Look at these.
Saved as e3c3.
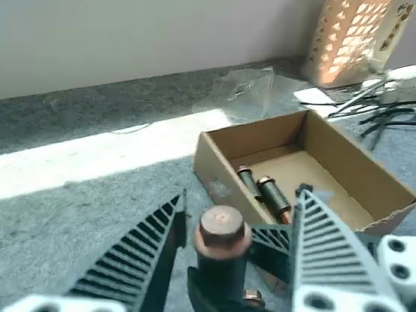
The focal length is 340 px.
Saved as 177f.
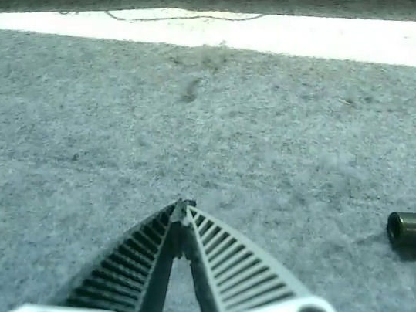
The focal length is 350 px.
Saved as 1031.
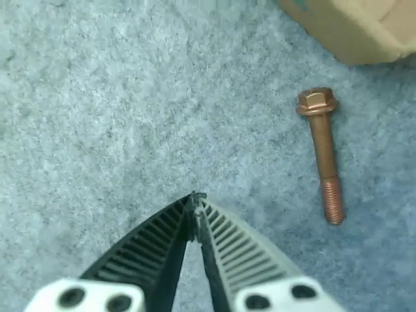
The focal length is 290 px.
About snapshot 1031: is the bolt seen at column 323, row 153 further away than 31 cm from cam no
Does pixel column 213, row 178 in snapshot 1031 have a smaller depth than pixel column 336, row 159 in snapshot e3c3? yes
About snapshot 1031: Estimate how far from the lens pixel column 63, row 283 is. around 7.6 cm
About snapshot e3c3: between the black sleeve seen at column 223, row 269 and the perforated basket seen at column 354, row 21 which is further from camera the perforated basket
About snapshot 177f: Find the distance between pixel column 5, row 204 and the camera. around 22.2 cm
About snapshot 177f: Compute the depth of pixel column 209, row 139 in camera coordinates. around 24.5 cm
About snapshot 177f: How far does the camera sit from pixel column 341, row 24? around 31.8 cm
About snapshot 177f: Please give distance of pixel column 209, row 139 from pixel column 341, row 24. around 17.7 cm
